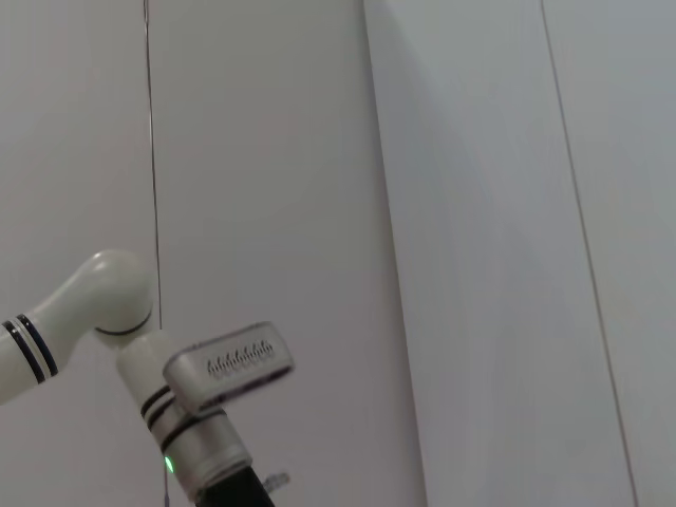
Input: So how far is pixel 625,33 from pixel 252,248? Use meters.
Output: Around 0.539 meters.
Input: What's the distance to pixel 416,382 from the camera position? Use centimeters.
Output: Around 94.8 centimeters.
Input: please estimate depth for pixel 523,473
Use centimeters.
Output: Around 73.5 centimeters.
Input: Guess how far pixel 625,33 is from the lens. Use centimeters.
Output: Around 59.0 centimeters.
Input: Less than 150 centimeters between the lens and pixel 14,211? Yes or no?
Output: Yes.
